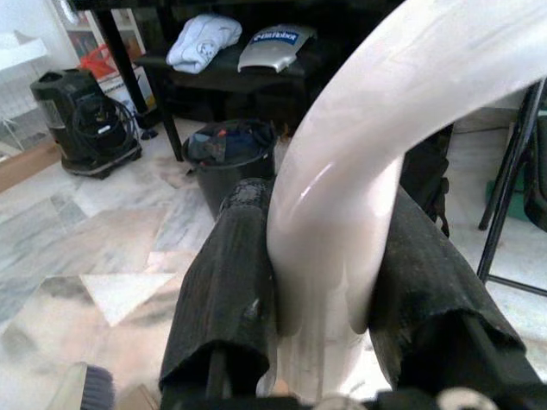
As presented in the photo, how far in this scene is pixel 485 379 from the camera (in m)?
0.077

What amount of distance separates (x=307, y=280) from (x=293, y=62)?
92.8 centimetres

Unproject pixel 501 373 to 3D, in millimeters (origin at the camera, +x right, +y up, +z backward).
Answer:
(49, -36, -75)

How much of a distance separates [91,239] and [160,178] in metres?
0.349

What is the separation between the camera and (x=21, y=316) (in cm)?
95.4

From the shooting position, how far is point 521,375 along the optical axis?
78 mm

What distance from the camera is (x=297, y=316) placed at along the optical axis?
7.0 centimetres

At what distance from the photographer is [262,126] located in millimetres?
1035

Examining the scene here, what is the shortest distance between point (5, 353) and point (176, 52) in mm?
914

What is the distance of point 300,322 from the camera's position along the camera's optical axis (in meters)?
0.071

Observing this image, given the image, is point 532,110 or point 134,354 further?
point 134,354

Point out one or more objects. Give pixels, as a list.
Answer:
- white grip (342, 213)

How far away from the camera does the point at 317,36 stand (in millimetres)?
986

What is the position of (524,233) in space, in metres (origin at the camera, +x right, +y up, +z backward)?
(0.676, -0.076, -0.937)

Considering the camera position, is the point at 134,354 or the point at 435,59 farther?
the point at 134,354

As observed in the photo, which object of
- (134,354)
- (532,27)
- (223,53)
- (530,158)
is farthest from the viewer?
(223,53)

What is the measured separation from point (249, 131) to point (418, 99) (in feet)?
3.211

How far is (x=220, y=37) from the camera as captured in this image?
1046mm
